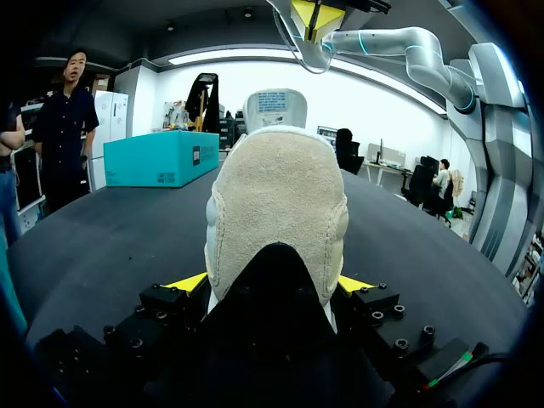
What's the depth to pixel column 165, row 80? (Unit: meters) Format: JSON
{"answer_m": 2.480}
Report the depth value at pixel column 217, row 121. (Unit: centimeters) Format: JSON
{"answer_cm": 217.0}
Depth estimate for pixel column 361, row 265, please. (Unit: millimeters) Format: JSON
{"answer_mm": 171}
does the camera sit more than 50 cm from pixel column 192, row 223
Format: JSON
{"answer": false}
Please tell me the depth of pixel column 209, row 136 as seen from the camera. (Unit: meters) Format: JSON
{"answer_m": 0.563}
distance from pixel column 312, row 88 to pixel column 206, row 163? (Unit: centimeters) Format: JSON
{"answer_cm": 300.2}
